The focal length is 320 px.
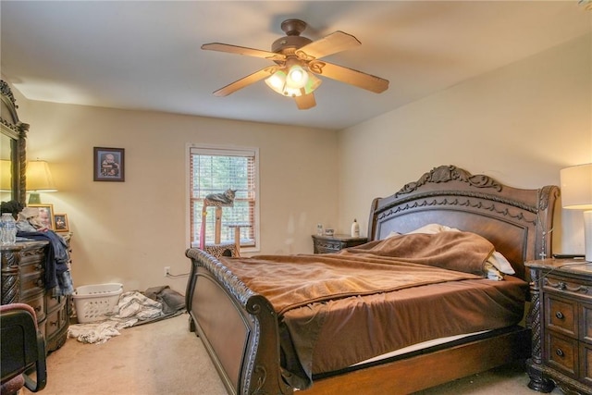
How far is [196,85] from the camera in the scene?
3.30 m

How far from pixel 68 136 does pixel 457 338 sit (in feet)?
14.6

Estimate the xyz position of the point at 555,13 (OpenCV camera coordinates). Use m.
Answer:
(1.71, -1.21, 2.14)

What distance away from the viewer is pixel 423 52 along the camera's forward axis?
2670 millimetres

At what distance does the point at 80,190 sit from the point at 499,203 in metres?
4.53

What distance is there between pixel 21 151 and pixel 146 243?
163 centimetres

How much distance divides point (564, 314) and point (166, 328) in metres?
3.34

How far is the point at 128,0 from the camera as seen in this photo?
1949 millimetres

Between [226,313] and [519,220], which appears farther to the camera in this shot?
[519,220]

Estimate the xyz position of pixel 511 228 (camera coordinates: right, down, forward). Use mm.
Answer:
(1848, 262, 2791)

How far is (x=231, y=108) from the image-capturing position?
4113 millimetres

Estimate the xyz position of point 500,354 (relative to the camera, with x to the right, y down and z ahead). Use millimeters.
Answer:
(1451, 1114, 2301)

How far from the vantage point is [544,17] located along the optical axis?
85.8 inches

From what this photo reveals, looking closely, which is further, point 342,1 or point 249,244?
point 249,244

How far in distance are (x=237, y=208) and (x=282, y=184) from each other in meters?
0.78

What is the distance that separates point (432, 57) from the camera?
2768mm

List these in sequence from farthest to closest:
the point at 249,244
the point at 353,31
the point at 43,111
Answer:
the point at 249,244, the point at 43,111, the point at 353,31

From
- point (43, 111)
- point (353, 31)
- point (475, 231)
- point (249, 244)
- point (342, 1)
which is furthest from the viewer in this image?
point (249, 244)

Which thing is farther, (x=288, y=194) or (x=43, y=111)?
(x=288, y=194)

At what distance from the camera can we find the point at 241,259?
309 centimetres

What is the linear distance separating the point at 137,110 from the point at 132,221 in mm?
1419

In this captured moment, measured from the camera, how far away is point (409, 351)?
76.3 inches

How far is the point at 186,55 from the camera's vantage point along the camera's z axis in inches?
104
